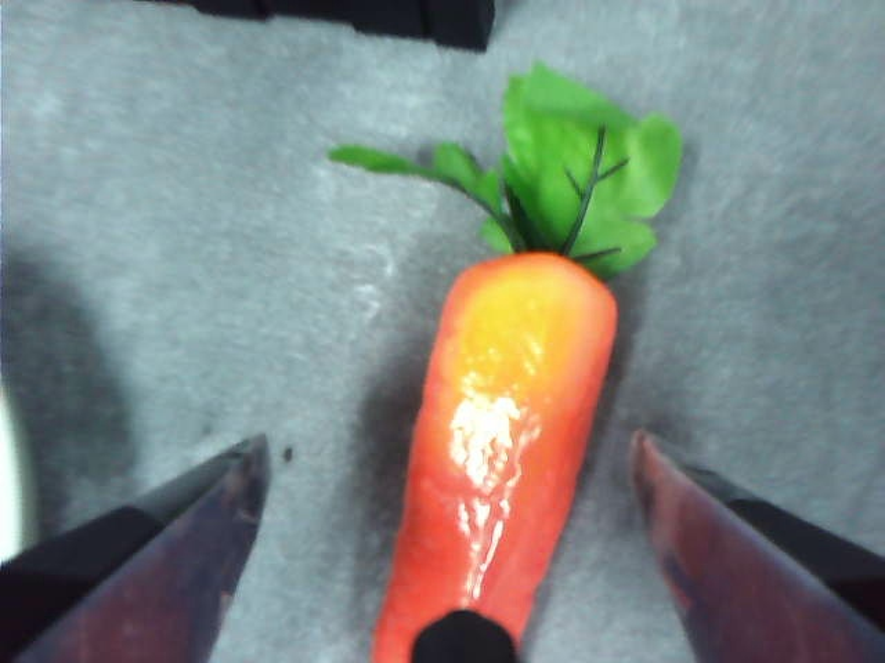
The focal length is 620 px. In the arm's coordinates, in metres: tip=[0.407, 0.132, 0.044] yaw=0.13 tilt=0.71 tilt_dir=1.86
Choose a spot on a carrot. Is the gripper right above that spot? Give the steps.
Carrot: at (504, 430)
Going straight down, the gripper lands at: (453, 449)
Gap right in the image ≈ 0.011 m
Gap up in the image ≈ 0.003 m
Image right, in the arm's axes = (cos(yaw), sin(yaw)) = (cos(0.13), sin(0.13)) = (0.992, 0.130)
Image up, in the arm's axes = (-sin(yaw), cos(yaw)) = (-0.130, 0.992)
Move = gap right × image right + gap up × image up = 0.011 × (0.992, 0.130) + 0.003 × (-0.130, 0.992) = (0.011, 0.004) m
Target = tip + move = (0.407, 0.132) + (0.011, 0.004) = (0.418, 0.136) m
Length of the move = √(0.011² + 0.004²) = 0.012 m
Lined up (within 0.02 m)? 0.012 < 0.02, so yes
